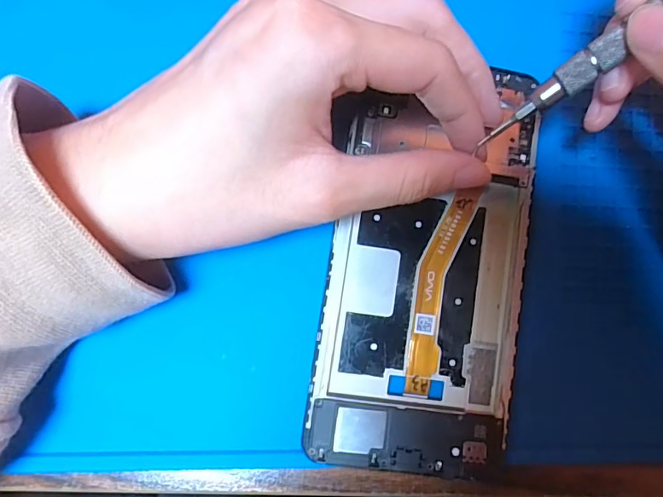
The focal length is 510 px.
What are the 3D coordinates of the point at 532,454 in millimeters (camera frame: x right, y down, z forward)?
(73, 75, 175)

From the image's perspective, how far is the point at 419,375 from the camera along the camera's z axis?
0.578ft

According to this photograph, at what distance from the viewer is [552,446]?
17.6cm

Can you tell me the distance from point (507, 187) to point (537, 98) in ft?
0.132

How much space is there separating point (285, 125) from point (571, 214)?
0.117m

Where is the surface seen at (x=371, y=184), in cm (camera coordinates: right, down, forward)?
(1.3, -1.9, 15.3)

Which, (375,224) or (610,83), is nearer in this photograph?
(610,83)

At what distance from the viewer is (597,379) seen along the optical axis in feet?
0.591

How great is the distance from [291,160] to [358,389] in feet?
0.271

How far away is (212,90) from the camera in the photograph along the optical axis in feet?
0.439

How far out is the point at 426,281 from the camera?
0.591 ft

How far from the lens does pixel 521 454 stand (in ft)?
0.571

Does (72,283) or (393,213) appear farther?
(393,213)

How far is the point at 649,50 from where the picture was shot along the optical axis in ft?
0.423

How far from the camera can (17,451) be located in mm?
177

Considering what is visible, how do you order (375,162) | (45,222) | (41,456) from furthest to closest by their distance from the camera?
(41,456) → (375,162) → (45,222)

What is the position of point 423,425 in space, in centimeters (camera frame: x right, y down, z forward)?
(3.2, 6.1, 17.0)

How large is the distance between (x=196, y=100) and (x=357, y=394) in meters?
0.106

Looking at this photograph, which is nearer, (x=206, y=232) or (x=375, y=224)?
(x=206, y=232)

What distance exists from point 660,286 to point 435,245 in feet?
0.299

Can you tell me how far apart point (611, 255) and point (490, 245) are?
0.049 meters

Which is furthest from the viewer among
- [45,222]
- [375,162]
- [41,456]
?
[41,456]

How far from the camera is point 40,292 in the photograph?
5.53 inches
